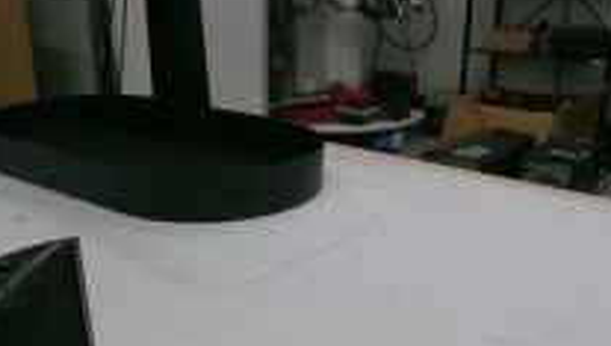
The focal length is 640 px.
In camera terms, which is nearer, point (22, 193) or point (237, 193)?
point (237, 193)

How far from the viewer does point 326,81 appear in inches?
131.16

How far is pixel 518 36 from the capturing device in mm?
3041

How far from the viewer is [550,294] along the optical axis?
287 mm

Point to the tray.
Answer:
(152, 155)

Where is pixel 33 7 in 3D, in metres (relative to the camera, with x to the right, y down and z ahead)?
(-1.009, -0.610, 2.494)

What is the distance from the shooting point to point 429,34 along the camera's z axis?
3586 millimetres

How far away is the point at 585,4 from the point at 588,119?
0.71 meters

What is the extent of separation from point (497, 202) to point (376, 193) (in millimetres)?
79

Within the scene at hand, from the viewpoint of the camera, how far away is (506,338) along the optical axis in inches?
9.88

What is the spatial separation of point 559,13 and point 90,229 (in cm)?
321.3

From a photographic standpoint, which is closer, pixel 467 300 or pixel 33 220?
pixel 467 300

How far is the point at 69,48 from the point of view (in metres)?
2.45

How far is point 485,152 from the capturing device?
168.9 cm

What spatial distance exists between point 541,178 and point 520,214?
4.613ft

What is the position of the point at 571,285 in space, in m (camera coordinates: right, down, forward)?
(0.126, 0.053, 0.295)

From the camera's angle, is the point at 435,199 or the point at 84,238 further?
the point at 435,199

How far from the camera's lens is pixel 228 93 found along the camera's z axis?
2284 mm
